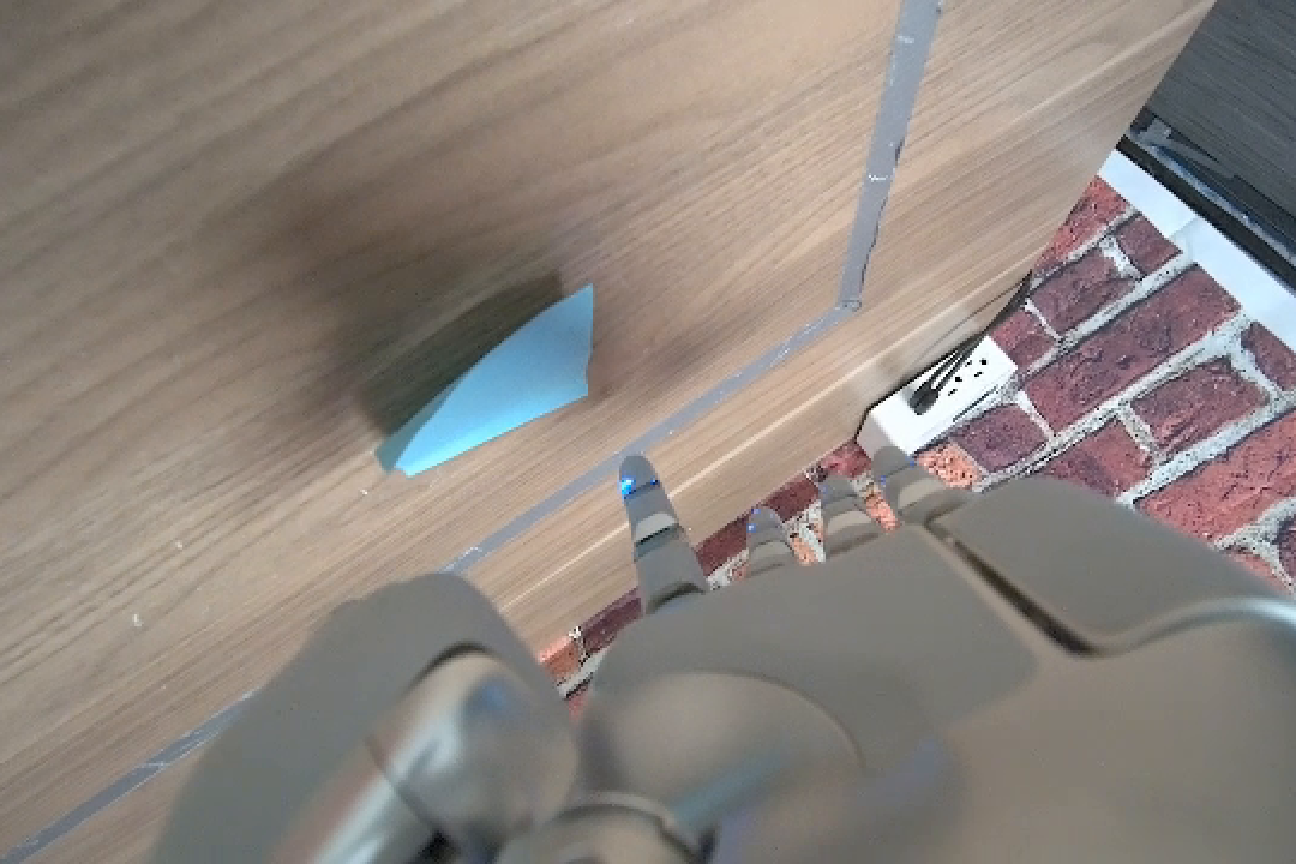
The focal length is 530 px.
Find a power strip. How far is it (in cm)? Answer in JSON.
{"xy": [898, 428], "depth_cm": 52.4}
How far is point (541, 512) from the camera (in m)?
0.30
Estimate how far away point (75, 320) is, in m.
0.11
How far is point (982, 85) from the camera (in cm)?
22.8
